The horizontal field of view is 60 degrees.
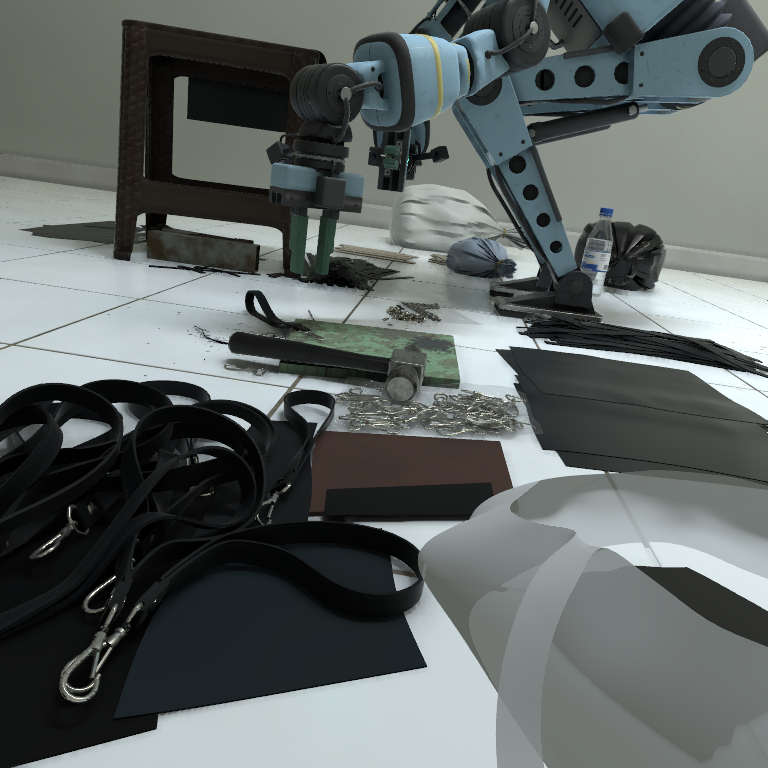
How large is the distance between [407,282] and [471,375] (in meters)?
0.72

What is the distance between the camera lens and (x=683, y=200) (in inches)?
110.97

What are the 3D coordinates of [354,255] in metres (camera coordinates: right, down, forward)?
(-0.083, -0.361, 1.855)

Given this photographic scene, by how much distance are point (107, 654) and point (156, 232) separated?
1178mm

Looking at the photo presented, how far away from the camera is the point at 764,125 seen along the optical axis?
270.8cm

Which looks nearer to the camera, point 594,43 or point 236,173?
point 594,43

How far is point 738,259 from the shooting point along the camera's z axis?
2851 mm

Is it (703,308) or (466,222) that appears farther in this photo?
(466,222)

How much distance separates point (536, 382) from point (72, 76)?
2.96m

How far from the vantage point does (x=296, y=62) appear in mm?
1251

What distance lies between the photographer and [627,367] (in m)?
0.95

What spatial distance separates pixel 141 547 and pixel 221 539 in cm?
4.1

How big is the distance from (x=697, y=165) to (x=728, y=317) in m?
1.46

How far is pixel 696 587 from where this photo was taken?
15.97 inches

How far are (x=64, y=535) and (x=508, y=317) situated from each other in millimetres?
984

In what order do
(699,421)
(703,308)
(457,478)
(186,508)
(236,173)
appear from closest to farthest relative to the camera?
1. (186,508)
2. (457,478)
3. (699,421)
4. (703,308)
5. (236,173)

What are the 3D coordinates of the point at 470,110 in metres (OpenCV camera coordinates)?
(0.147, -0.466, 1.125)

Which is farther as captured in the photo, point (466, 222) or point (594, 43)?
point (466, 222)

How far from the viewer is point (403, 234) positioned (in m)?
2.23

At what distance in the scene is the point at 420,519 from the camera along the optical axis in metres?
0.45

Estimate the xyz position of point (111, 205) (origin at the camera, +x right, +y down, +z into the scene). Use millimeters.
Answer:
(-974, -638, 2360)

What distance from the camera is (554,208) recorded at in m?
1.18

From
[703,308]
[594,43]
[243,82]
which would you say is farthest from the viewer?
[703,308]
